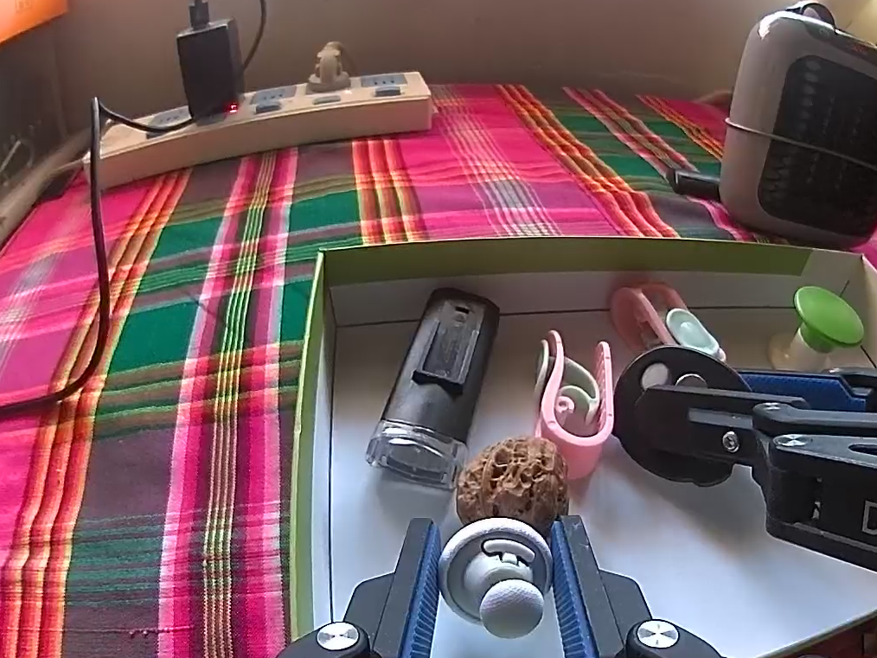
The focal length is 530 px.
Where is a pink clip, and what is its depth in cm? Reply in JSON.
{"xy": [581, 436], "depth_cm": 15.2}
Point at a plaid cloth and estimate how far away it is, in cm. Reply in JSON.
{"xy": [53, 557], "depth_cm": 12.2}
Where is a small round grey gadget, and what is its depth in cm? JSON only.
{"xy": [495, 565], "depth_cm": 10.9}
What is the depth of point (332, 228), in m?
0.239
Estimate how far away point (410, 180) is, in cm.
27.7
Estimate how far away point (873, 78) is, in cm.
19.1
